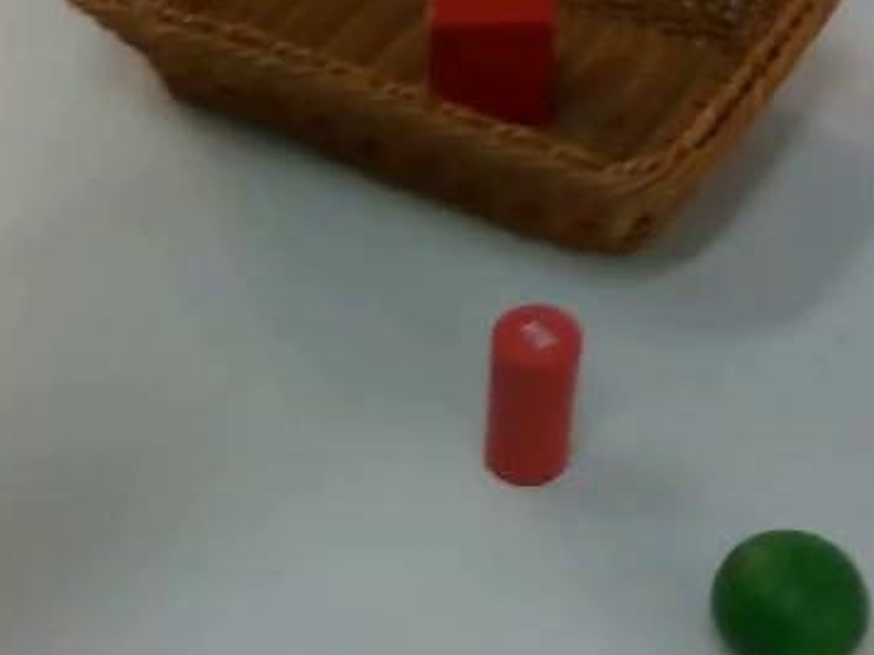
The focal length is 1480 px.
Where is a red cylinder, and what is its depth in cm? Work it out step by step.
Pixel: (535, 340)
Edges: (490, 390), (573, 399)
Apparent span = sqrt((573 - 490)^2 + (399 - 390)^2) = 83 px
Physical span ≈ 2.6 cm
Distance = focal length * physical span / apparent span = 1480 * 2.6 / 83 = 46.4 cm
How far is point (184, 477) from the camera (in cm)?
52.3
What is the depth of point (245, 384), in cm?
55.0
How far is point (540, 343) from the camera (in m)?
0.466
